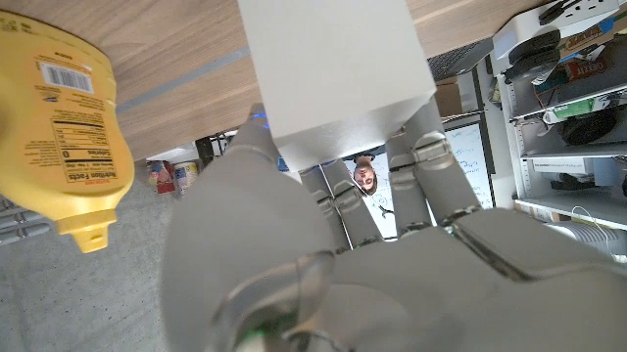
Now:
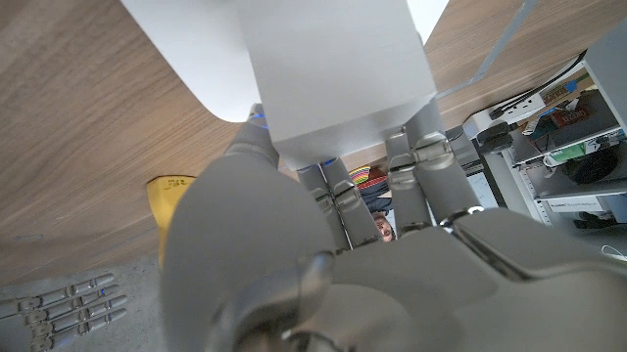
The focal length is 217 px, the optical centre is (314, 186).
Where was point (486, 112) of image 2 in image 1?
[535, 13]
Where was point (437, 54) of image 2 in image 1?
out of view
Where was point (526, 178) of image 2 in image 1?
[519, 134]
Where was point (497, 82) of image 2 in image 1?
out of view
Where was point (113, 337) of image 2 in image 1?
[57, 263]
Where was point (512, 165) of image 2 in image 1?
[509, 119]
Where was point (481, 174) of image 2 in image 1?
[476, 126]
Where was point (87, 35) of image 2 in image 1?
out of view
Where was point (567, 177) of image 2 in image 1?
[560, 137]
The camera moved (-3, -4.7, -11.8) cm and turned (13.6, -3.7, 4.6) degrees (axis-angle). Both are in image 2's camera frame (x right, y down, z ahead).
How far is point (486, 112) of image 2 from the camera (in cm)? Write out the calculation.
Same point in image 1: (535, 13)
Lens distortion: small, but non-square pixels can throw off triangulation
Depth ≈ 52.2 cm
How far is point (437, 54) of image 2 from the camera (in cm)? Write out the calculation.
Same point in image 1: out of view, so can't triangulate
Depth ≈ 26.0 cm
